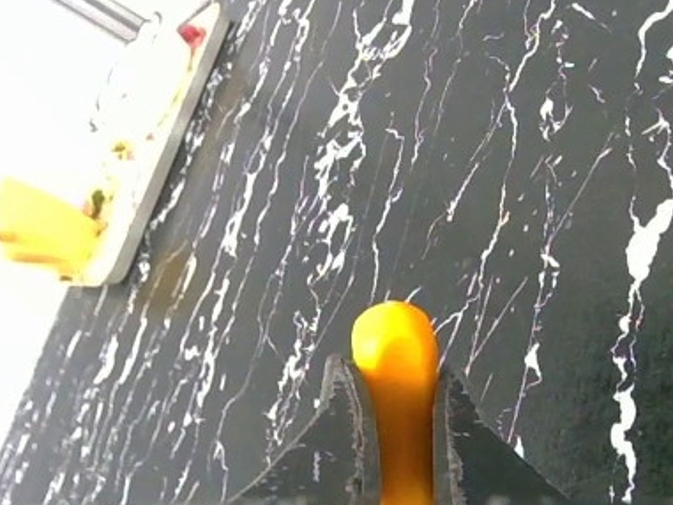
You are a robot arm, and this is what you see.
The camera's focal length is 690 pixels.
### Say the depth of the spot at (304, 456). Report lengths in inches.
around 3.8 in

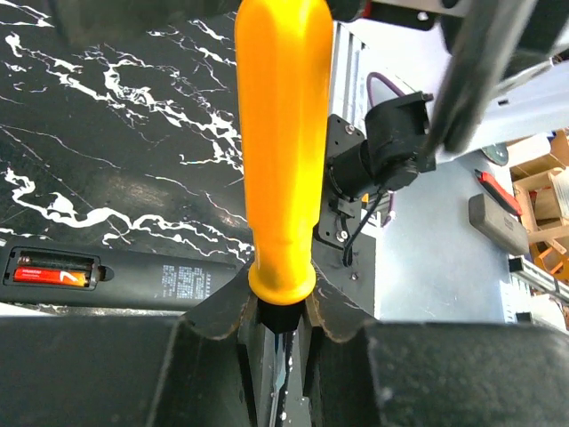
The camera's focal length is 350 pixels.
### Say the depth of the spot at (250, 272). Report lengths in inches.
around 4.1 in

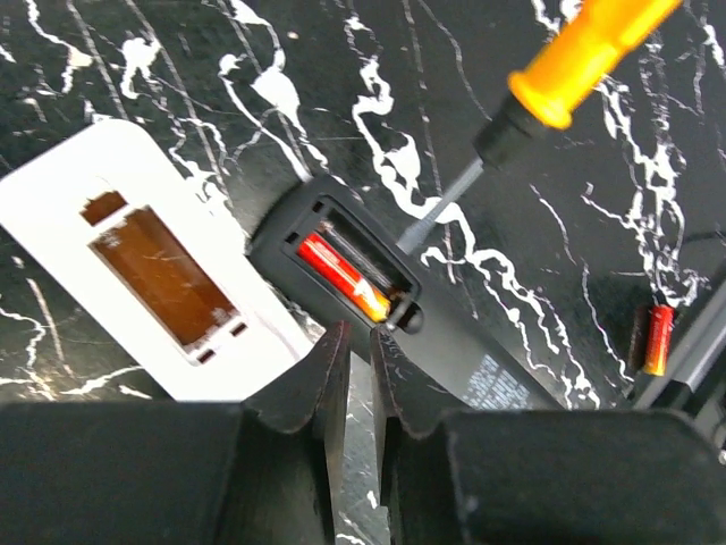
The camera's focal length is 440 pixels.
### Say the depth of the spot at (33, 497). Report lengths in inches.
around 1.2 in

